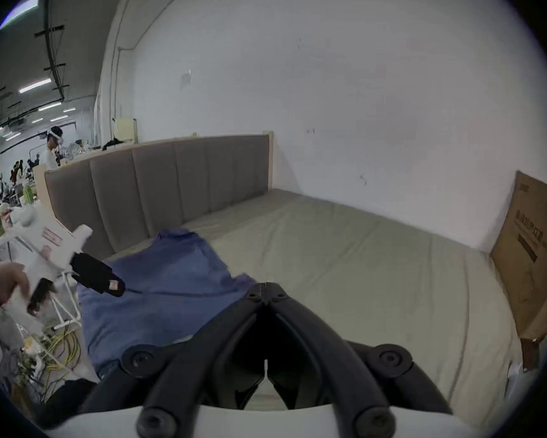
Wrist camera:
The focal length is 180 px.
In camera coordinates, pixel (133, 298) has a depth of 0.344 m.
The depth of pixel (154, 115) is 1.957 m.
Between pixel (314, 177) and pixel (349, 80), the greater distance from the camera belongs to pixel (314, 177).
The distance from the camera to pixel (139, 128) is 2.480 m.
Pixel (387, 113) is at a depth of 0.658 m.
